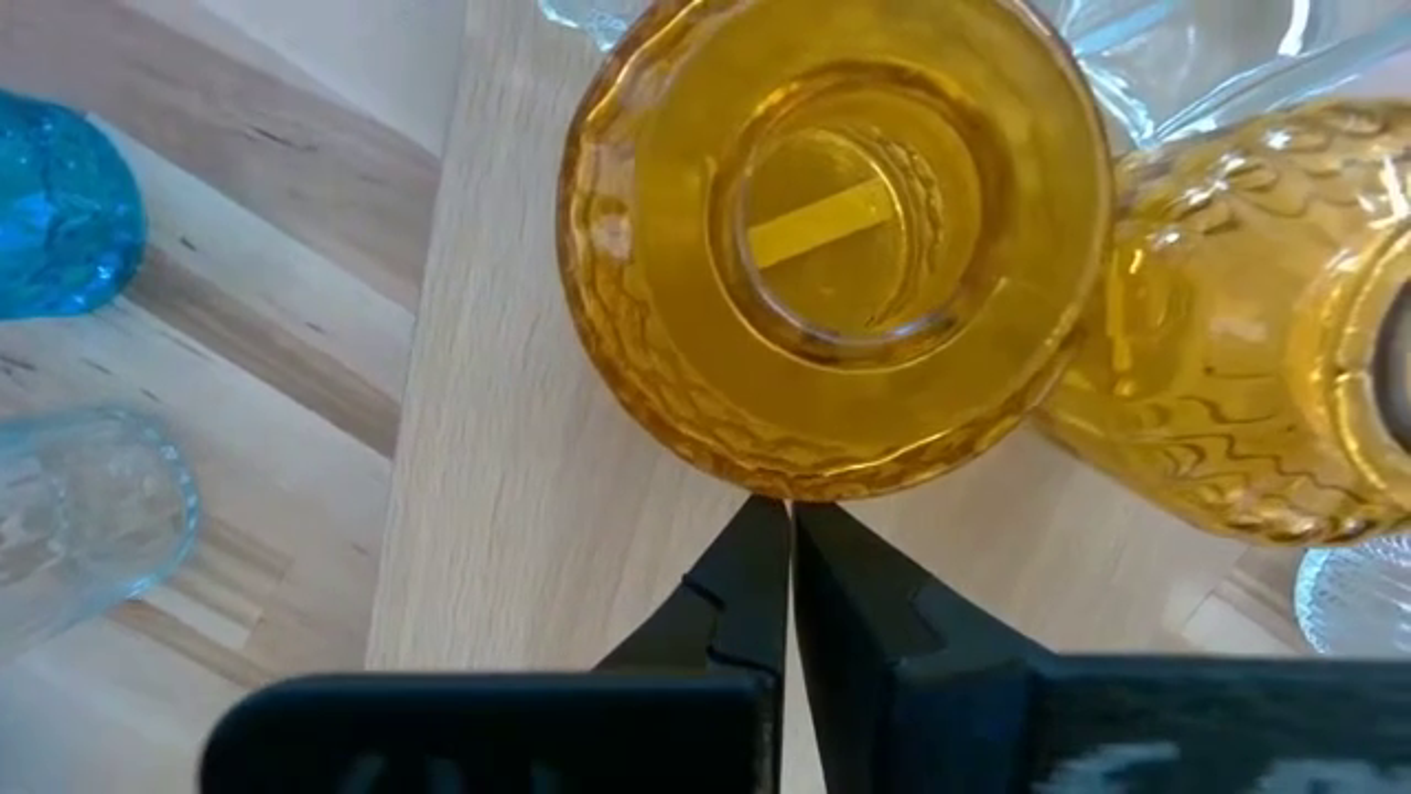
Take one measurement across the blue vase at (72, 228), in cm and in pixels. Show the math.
True size ≈ 5.7 cm
Opposite edges: (72, 111), (72, 314)
Apparent size = 314 − 111 = 203 px
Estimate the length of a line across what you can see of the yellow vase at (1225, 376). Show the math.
True size ≈ 5.5 cm
Opposite edges: (1225, 131), (1225, 532)
Apparent size = 532 − 131 = 401 px
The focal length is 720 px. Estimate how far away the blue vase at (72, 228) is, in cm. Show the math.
Distance = focal length × true size / apparent size = 720 × 5.7 / 203 = 20.2 cm
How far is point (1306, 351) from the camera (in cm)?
7.6
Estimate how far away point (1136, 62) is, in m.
0.15
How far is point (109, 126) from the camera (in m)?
0.21
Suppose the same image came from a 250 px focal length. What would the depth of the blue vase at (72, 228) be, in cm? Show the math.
Distance = focal length × true size / apparent size = 250 × 5.7 / 203 = 7.0 cm
